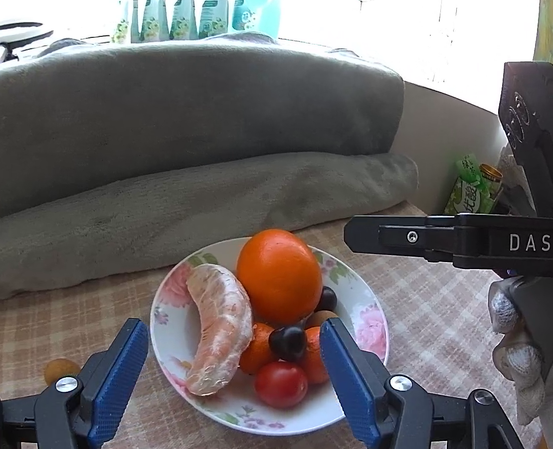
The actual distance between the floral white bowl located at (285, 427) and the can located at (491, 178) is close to 0.81 meters.
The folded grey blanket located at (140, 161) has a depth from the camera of 0.26 meters.
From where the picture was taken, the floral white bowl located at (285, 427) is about 0.15 meters away.
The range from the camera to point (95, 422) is 0.05 meters.
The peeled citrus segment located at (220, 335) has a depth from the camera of 0.17 meters.
